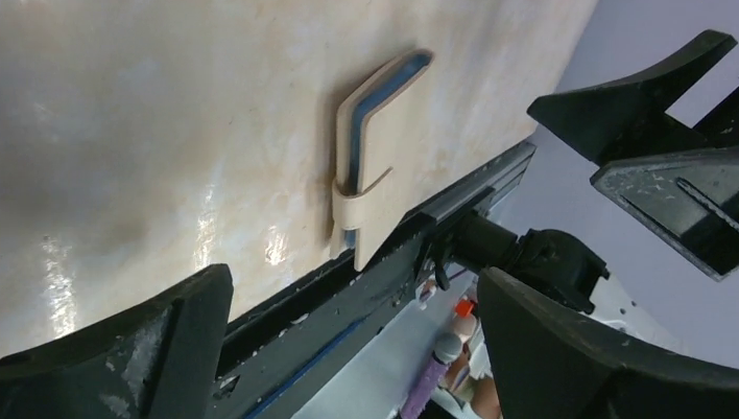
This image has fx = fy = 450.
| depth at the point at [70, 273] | 13.0 cm |
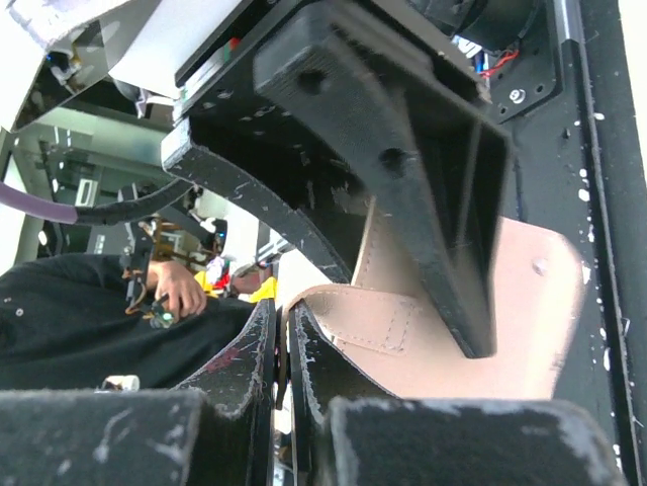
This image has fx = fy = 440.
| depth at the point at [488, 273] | 15.4 cm |
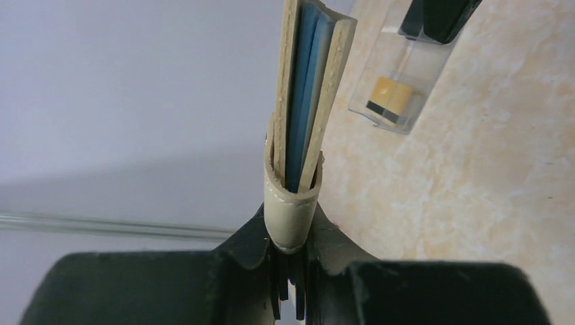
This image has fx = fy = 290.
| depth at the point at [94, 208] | 73.0 cm |
